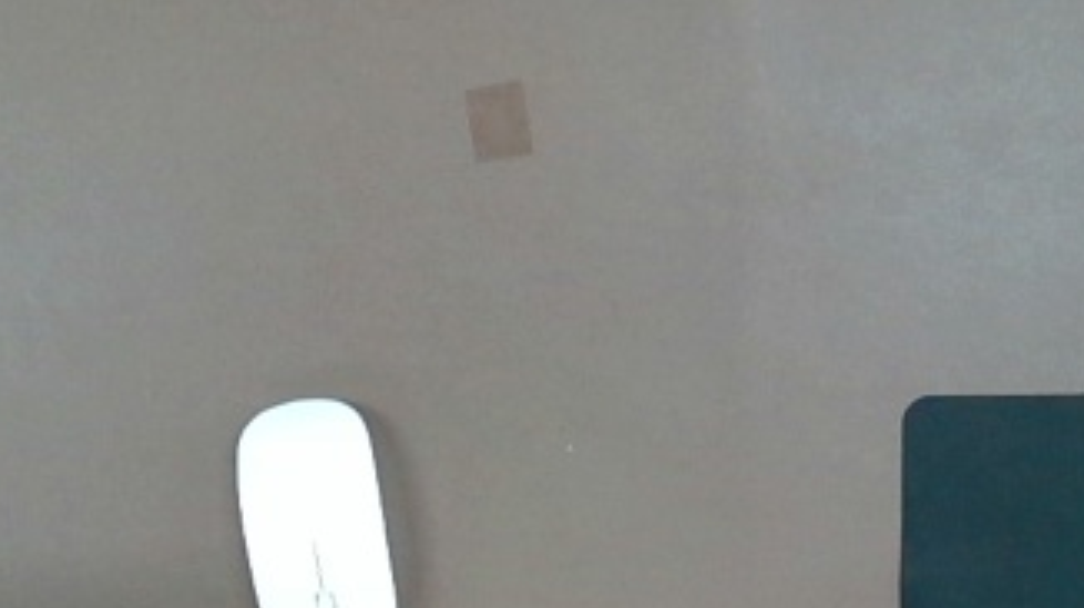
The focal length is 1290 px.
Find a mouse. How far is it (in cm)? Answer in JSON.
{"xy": [304, 460], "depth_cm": 52.6}
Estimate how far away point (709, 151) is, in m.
0.522
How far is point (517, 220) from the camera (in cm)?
52.9
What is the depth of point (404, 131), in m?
0.526
